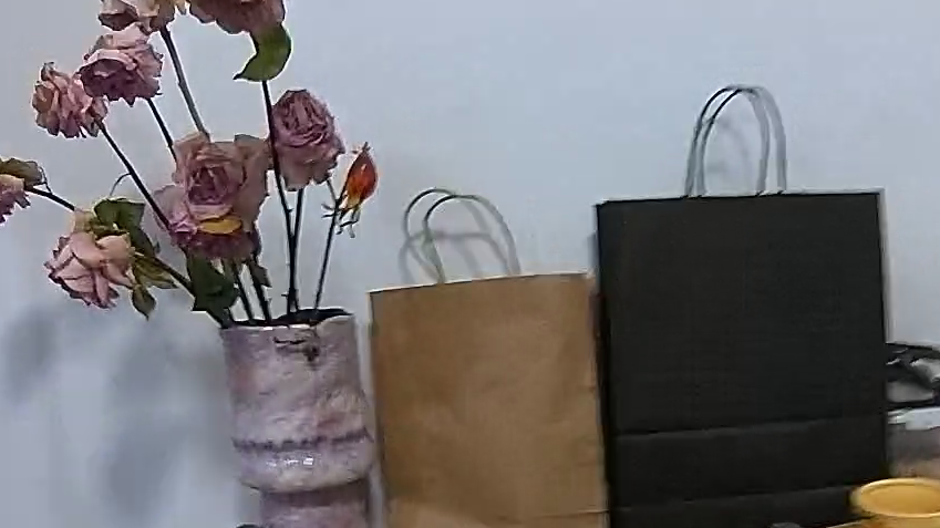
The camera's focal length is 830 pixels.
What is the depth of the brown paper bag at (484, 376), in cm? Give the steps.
True span ≈ 20.7 cm
Opposite edges: (374, 384), (595, 368)
Span in the image = √((595 - 374)² + (384 - 368)²) = 222 px
Distance from the camera = focal length · true span / span in the image = 830 · 20.7 / 222 = 77.4 cm
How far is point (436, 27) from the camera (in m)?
0.769
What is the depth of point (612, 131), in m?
0.779
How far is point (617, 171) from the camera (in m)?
0.783
